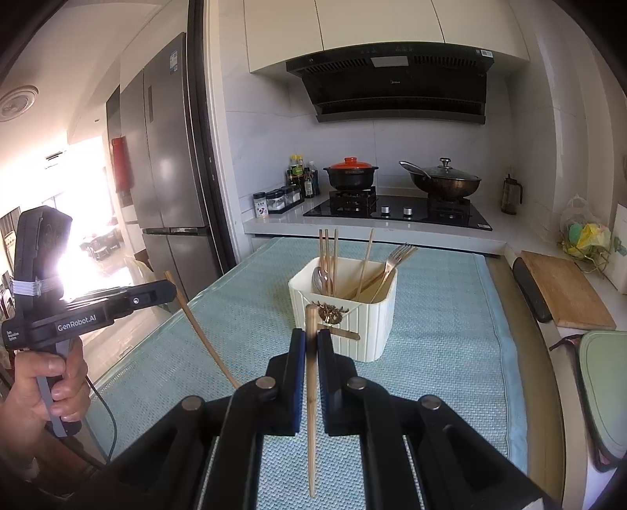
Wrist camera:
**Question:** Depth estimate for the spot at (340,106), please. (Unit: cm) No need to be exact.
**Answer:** 101 cm

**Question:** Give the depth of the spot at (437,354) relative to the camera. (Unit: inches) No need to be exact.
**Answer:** 14 in

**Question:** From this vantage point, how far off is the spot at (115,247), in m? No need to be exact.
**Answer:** 3.40 m

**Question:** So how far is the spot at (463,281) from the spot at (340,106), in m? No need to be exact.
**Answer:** 1.01 m

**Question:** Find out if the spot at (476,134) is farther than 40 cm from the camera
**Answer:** yes

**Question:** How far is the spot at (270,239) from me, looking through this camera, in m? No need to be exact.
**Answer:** 0.93 m

